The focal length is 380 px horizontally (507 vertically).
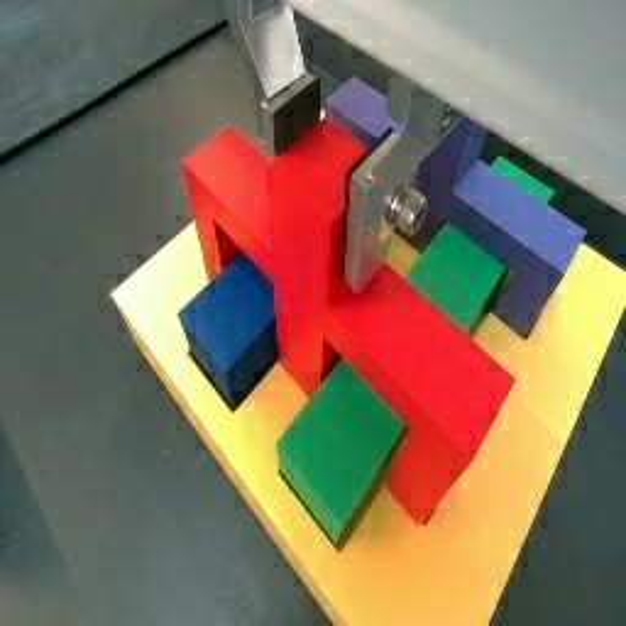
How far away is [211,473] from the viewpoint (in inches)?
9.33

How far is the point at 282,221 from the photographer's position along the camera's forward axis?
0.144 meters

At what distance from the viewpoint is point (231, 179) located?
183mm

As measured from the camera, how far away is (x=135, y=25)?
16.27 inches

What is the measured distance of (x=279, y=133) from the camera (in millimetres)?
135

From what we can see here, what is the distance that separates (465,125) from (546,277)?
70mm

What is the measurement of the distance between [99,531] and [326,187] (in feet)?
0.670

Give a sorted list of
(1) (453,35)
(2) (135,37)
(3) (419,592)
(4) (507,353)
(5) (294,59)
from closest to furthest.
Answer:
1. (1) (453,35)
2. (5) (294,59)
3. (3) (419,592)
4. (4) (507,353)
5. (2) (135,37)

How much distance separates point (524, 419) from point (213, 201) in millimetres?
177

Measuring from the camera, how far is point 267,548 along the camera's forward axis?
0.219m

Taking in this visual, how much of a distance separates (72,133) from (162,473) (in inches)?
11.59

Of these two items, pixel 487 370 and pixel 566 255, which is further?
pixel 566 255

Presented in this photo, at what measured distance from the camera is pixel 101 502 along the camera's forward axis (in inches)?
9.03

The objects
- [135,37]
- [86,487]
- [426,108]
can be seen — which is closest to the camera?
[426,108]

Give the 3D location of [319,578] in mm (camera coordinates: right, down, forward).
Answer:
(6, 86, 165)

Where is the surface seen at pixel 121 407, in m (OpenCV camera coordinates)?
(-0.125, 0.048, 0.256)

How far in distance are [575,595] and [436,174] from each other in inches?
7.49

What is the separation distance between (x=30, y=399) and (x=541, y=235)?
1.063 feet

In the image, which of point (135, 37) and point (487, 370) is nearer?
point (487, 370)

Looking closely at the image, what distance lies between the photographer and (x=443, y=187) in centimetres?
21.0

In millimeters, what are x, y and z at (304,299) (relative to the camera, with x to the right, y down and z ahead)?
(-1, -4, 160)

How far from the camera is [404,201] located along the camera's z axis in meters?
0.116

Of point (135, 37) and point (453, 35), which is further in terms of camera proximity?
point (135, 37)
